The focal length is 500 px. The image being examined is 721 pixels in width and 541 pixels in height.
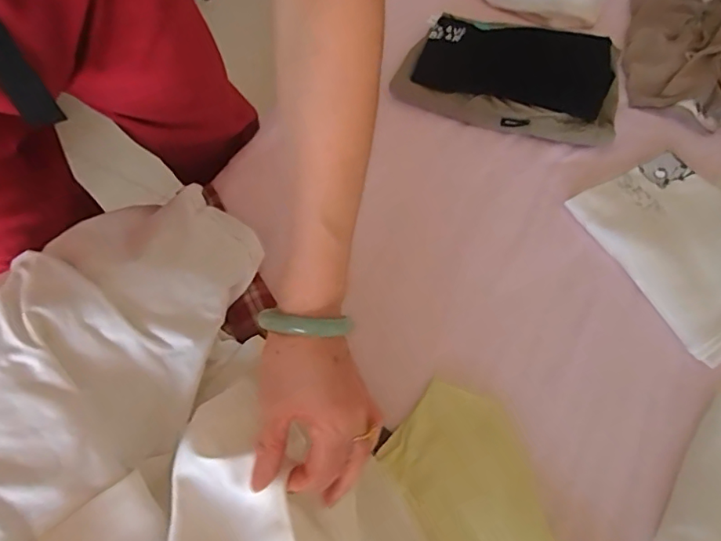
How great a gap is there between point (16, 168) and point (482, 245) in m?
0.49

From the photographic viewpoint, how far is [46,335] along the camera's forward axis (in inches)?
15.72

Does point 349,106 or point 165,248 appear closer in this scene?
point 349,106

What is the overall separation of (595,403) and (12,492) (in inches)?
18.86

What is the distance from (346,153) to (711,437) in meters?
0.42

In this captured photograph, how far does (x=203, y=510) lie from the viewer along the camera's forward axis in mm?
368

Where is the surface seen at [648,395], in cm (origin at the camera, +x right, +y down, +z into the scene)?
(28.3, 12.3, 46.5)

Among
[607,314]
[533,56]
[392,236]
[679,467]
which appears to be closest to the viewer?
[679,467]

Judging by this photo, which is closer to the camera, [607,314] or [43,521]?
[43,521]

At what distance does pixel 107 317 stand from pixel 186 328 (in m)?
0.06

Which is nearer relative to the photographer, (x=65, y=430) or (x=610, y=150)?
(x=65, y=430)

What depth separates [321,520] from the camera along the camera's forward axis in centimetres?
37.9

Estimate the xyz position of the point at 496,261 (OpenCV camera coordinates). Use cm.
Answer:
(15.9, -1.0, 56.8)

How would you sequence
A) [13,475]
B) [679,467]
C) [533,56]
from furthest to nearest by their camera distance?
[533,56]
[679,467]
[13,475]

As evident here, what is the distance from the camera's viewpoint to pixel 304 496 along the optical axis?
1.262 ft

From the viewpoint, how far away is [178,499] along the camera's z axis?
1.233ft

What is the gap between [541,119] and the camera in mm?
623

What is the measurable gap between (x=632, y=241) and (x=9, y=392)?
584 millimetres

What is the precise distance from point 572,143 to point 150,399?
561mm

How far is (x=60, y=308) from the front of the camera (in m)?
0.41

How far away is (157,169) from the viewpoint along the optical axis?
124.2cm

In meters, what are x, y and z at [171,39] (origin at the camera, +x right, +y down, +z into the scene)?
(-0.206, -0.253, 0.570)

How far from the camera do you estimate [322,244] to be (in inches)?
12.88
